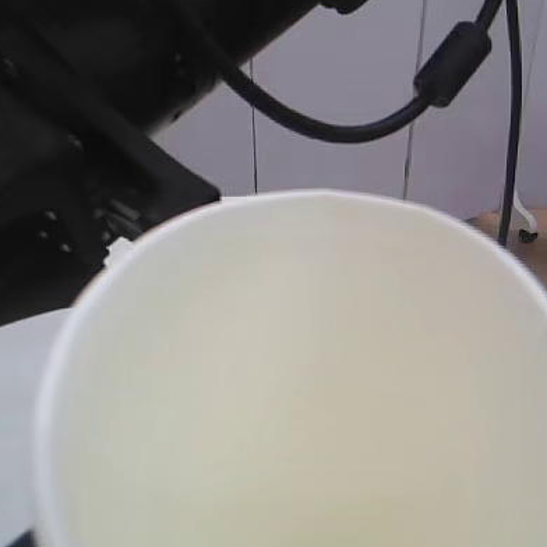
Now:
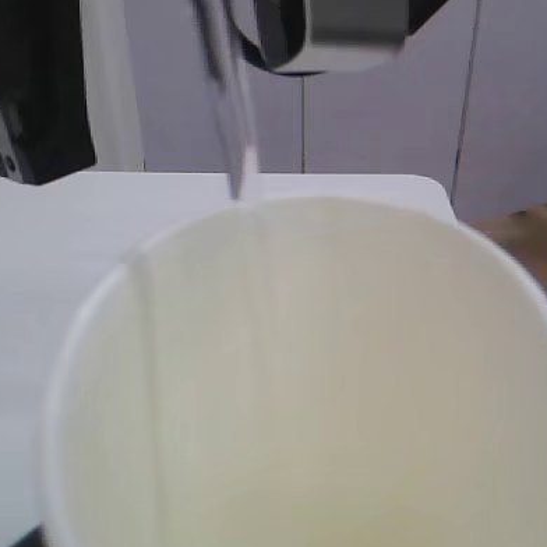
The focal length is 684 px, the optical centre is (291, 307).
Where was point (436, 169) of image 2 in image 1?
[386, 182]
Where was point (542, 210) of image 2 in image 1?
[490, 216]
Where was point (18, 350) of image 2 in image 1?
out of view
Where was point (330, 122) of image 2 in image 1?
[280, 136]
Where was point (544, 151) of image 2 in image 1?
[489, 160]
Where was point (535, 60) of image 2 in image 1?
[476, 73]
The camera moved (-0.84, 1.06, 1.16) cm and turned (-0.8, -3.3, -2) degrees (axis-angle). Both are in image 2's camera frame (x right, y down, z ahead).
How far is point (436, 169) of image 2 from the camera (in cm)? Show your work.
Match in image 1: (386, 182)
Lens distortion: small
With the camera's turn undone = (386, 182) rotated by (0.8, 3.3, 2) degrees = (431, 175)
Parallax in y = 175 − 169 = 6 px, too small to triangulate
Depth by eye ≈ 204.9 cm
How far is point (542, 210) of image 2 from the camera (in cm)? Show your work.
Match in image 1: (490, 216)
Lens distortion: small
With the camera's turn undone = (490, 216) rotated by (0.8, 3.3, 2) degrees = (537, 212)
Parallax in x = 537 − 542 = -5 px, too small to triangulate
Depth by eye ≈ 239.9 cm
